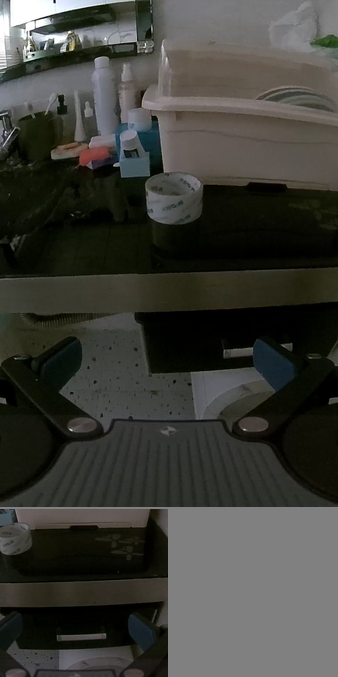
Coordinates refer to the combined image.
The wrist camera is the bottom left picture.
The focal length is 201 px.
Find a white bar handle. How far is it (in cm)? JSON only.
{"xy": [81, 637], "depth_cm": 54.8}
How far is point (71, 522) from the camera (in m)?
0.54
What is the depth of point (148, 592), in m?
0.40
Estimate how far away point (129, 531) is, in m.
0.53
